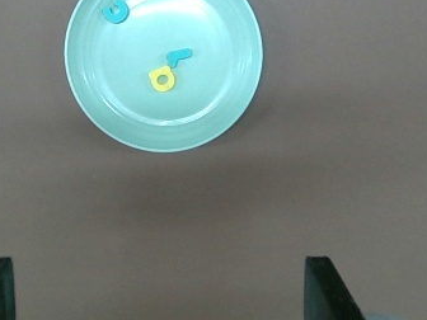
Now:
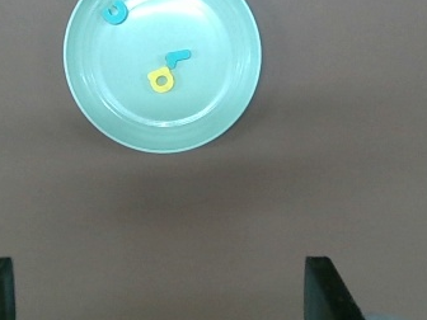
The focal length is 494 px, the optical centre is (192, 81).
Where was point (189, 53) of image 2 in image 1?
[191, 52]
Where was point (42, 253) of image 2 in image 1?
[43, 252]
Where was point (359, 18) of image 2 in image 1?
[360, 17]
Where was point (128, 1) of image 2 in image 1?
[130, 0]
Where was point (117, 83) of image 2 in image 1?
[118, 82]
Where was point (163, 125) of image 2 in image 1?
[164, 124]
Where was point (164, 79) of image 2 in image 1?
[165, 78]
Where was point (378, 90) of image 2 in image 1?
[379, 90]
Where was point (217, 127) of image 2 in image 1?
[219, 126]
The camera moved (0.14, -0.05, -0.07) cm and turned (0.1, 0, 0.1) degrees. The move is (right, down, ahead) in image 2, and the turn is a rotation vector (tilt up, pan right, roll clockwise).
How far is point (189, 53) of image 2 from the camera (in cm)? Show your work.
Match in image 1: (191, 52)
Lens distortion: small
Corrected for the turn = (191, 52) rotated by (-0.1, 0, -0.1) degrees = (191, 53)
Shift in x = 191 − 189 = 2 px, too small to triangulate
Depth by eye ≈ 51.0 cm
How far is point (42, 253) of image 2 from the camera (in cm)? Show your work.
Match in image 1: (43, 252)
Lens distortion: small
Corrected for the turn = (43, 252) rotated by (-0.1, 0, -0.1) degrees = (43, 253)
Shift in x = 43 − 42 = 1 px, too small to triangulate
Depth by eye ≈ 54.5 cm
